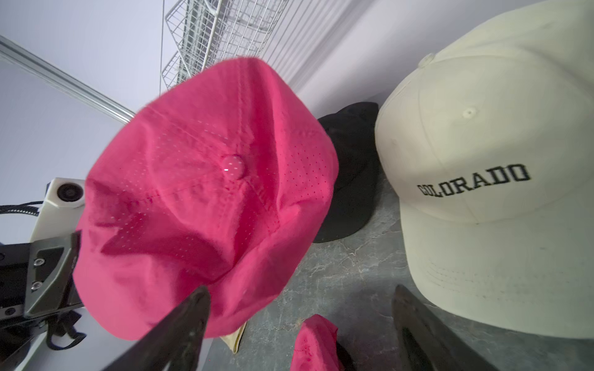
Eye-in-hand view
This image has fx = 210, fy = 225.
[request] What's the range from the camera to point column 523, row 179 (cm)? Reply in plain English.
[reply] That's 15.2cm.
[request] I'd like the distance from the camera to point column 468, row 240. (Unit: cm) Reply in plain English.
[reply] Around 18.9cm.
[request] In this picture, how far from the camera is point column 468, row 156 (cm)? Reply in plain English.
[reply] Around 16.0cm.
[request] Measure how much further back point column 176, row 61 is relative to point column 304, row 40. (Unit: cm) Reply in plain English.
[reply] 9.0cm more distance.
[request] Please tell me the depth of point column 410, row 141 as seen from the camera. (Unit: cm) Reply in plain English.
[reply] Looks like 18.6cm.
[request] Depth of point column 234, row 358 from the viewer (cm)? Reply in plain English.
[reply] I'd say 46.9cm.
